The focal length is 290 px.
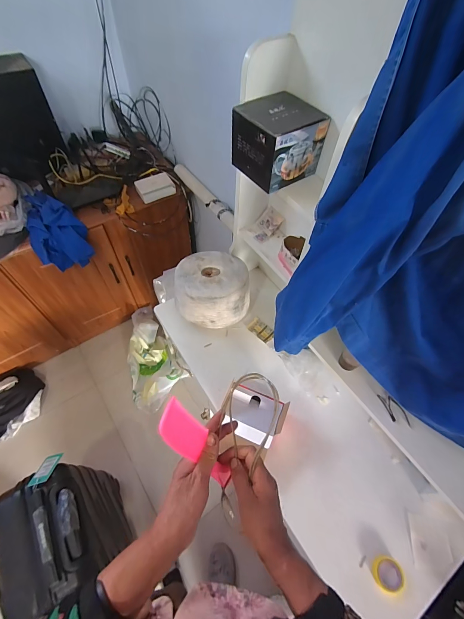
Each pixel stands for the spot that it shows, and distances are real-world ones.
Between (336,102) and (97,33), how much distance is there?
3.732 ft

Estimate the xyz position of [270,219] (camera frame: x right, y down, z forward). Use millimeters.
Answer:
(105, -243, 790)

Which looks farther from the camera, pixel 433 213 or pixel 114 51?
pixel 114 51

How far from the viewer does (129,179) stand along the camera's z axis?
116.9 centimetres

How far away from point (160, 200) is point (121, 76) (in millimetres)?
601

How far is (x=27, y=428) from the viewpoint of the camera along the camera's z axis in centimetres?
133.9

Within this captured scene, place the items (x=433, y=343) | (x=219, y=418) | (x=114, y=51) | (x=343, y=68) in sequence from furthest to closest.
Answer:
(x=114, y=51), (x=343, y=68), (x=433, y=343), (x=219, y=418)

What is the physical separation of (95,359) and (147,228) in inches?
30.48

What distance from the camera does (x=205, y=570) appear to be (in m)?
1.076

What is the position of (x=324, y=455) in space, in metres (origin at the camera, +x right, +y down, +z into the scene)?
(0.219, 0.345, 0.688)

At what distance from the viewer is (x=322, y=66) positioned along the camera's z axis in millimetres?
627

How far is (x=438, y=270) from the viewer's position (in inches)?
18.83

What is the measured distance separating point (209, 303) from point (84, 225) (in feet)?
2.135

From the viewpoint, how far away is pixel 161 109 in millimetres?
1172

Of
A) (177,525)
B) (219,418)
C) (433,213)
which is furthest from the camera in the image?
(219,418)

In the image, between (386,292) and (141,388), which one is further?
(141,388)

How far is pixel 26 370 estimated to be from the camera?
1.400 m

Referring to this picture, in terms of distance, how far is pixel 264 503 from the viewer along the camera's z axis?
0.386 metres

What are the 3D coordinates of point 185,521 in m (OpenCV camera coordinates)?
(-0.053, 0.241, 0.333)

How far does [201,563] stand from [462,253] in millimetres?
1309

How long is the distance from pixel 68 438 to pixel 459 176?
1699 mm

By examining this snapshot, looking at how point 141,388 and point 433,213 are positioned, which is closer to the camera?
point 433,213

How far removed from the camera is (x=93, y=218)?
1120 mm
